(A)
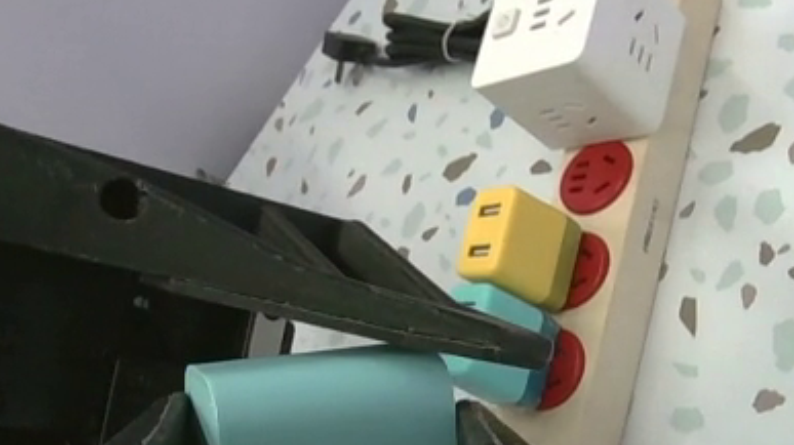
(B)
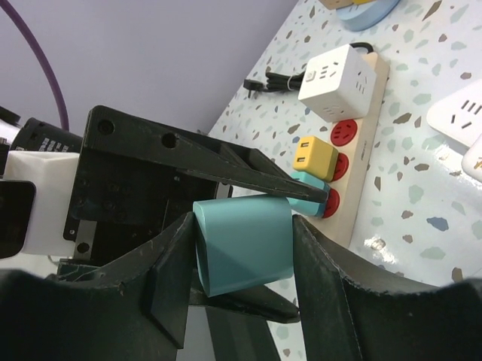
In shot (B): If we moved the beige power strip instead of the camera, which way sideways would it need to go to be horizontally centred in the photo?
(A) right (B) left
B
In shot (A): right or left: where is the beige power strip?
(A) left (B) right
B
